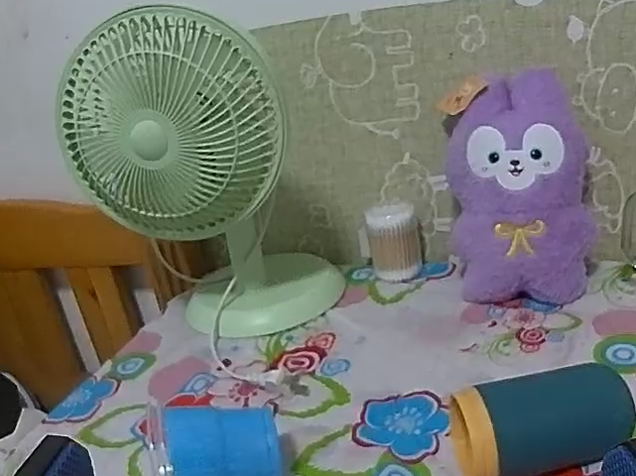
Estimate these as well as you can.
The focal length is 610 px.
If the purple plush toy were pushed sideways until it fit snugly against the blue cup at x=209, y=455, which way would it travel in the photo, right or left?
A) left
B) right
A
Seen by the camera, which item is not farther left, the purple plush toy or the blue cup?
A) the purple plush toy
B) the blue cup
A
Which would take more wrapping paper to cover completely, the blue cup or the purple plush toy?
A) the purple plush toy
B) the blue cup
A
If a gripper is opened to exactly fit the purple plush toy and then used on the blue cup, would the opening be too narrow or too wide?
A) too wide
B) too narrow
A
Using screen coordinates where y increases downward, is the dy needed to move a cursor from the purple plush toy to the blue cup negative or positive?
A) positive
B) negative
A
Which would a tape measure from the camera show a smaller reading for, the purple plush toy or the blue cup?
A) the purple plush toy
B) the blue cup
B
